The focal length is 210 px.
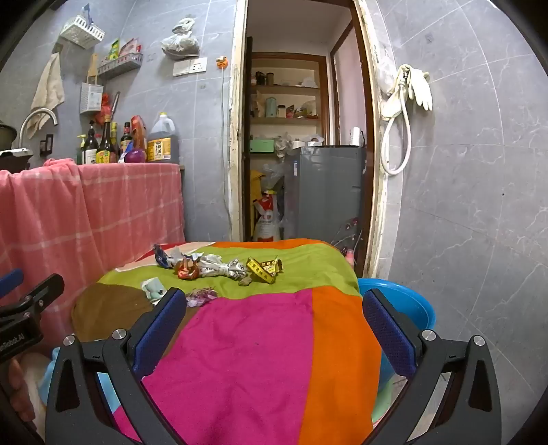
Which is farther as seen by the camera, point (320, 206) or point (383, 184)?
point (320, 206)

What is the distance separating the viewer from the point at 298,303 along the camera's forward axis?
0.942 ft

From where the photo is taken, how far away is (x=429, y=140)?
65.3 centimetres

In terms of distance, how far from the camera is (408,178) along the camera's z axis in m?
0.85

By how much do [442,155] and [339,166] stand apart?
71.8 centimetres

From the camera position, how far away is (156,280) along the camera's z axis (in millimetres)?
301

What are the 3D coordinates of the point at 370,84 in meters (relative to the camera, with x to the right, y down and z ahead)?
(0.519, -0.762, 0.830)

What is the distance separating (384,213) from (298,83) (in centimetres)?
183.7

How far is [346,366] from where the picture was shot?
0.18 meters

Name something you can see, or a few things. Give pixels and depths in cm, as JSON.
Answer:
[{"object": "grey appliance", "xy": [325, 191], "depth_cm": 129.4}, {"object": "blue plastic basin", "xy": [407, 308], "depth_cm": 45.3}, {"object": "yellow packet", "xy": [265, 269], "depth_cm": 36.7}, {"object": "orange-red wrapper", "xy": [187, 269], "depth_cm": 37.4}]

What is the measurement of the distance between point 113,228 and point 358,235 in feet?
4.15

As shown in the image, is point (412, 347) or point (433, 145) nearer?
point (412, 347)

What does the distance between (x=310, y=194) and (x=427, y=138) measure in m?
0.78

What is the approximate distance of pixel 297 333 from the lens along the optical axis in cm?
23.5

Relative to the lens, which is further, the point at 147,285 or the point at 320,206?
the point at 320,206

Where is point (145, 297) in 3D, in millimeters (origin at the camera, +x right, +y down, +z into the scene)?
(-211, 116, 290)

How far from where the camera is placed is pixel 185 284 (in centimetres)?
34.2

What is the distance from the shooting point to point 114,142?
69.4 cm
